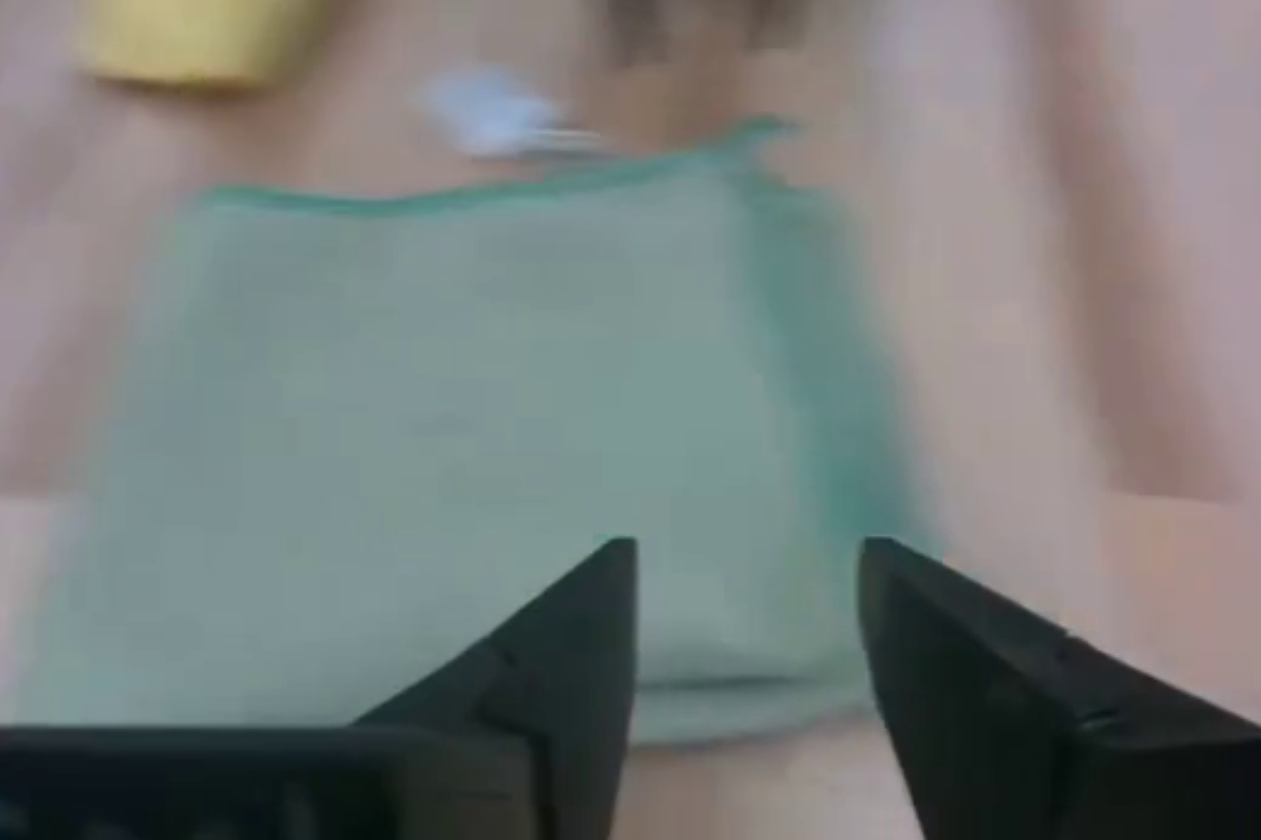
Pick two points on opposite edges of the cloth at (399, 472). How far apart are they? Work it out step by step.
Real size ≈ 22.6 cm
Opposite edges: (81, 512), (891, 412)
Apparent size = √((891 − 81)² + (512 − 412)²) = 816 px
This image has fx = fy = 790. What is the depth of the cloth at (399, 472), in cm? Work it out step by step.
Depth = focal length × real size / apparent size = 790 × 22.6 / 816 = 21.9 cm
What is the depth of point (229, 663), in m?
0.190
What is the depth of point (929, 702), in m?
0.083
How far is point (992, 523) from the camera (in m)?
0.203
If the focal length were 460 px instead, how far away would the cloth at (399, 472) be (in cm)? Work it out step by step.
Depth = focal length × real size / apparent size = 460 × 22.6 / 816 = 12.7 cm
